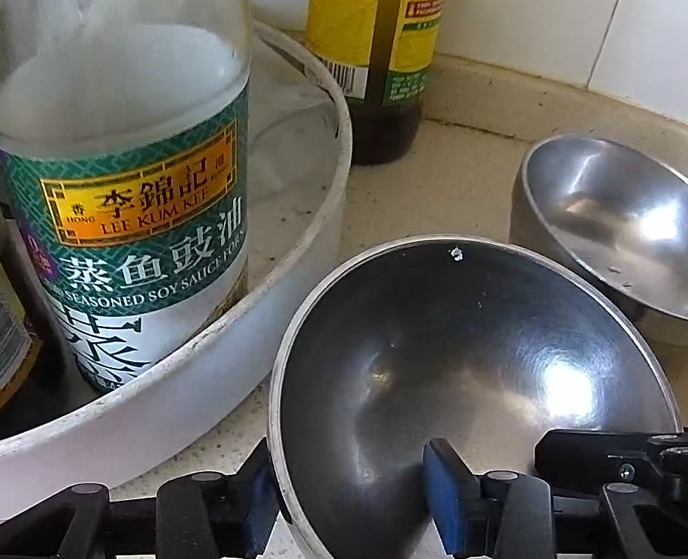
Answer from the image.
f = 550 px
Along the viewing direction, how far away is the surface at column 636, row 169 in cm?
I'd estimate 22.6 centimeters.
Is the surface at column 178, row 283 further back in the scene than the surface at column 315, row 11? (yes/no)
No.
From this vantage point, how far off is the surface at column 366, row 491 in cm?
It's about 13.5 centimeters away.
